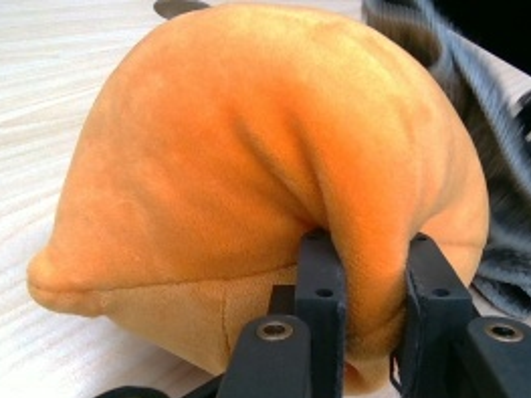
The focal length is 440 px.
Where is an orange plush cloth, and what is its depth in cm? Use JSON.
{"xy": [273, 130], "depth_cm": 9.9}
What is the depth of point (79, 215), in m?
0.099
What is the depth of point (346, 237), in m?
0.086
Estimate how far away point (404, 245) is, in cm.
8.8
